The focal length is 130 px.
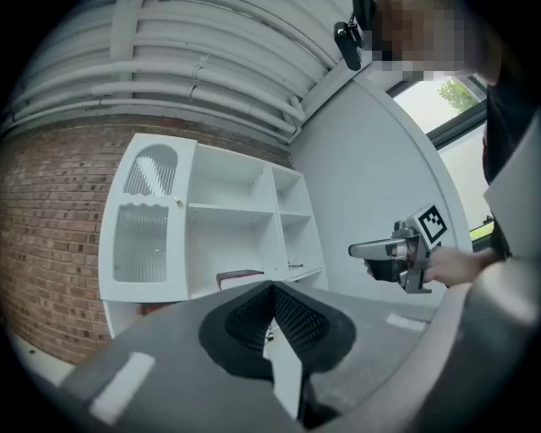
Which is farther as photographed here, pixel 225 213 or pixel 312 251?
pixel 312 251

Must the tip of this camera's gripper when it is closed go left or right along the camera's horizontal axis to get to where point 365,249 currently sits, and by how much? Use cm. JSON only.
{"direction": "right", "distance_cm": 15.3}

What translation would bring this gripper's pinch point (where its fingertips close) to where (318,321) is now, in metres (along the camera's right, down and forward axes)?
(0.016, 0.001, -0.057)

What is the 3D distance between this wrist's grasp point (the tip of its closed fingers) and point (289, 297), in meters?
0.03

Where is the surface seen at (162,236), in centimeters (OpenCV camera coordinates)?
(-35.4, 6.4, 33.8)

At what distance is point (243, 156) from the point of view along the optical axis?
650 millimetres

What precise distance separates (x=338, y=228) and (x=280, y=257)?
625 mm

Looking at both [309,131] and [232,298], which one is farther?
[309,131]

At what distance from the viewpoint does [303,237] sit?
0.84 metres

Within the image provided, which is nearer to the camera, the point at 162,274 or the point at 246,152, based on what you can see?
the point at 162,274

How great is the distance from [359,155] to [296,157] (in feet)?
2.41

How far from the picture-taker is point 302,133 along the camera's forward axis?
1.34 metres

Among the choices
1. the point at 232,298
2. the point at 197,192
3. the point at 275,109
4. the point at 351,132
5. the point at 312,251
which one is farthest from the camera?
the point at 275,109

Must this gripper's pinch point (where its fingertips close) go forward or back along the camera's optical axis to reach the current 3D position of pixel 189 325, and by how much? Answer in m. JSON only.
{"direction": "back", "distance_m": 0.069}

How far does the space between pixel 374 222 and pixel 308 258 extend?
520 mm

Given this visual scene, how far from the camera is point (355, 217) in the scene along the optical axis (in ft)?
2.77

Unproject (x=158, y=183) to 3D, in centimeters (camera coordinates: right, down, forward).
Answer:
(-41.8, -12.5, 37.2)

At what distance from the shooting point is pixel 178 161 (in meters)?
0.43

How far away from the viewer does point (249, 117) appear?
102.1 centimetres

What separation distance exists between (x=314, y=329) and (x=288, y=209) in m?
0.94

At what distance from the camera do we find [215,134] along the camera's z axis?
38.56 inches

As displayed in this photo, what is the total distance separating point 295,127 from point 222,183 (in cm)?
97.0

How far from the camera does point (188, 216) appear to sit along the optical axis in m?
0.51

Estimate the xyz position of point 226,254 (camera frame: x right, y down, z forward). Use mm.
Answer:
(-249, 209, 659)

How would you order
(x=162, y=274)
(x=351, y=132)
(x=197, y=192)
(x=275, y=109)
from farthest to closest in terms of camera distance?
(x=275, y=109), (x=351, y=132), (x=197, y=192), (x=162, y=274)

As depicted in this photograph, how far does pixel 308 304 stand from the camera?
0.208ft

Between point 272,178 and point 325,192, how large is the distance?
58.8 centimetres
